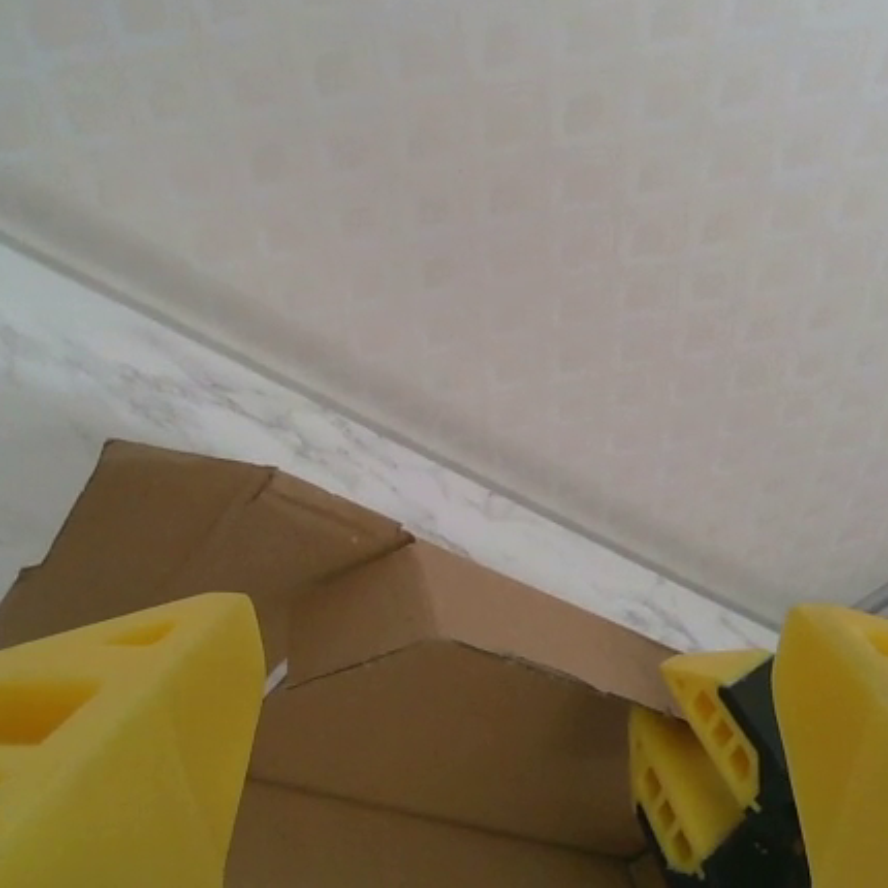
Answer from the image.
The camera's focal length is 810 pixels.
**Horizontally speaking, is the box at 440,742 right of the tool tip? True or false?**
False

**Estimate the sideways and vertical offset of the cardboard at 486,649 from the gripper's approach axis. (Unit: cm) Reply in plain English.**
The gripper should go 1.2 cm to the left and 13.3 cm down.

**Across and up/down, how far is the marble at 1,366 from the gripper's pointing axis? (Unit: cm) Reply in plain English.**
The sideways and vertical offset from the gripper's axis to the marble at 1,366 is 26.9 cm to the left and 12.0 cm down.

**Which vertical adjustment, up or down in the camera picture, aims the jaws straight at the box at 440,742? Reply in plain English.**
Camera frame says down.

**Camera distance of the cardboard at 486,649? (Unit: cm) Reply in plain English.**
The depth is 26.5 cm.

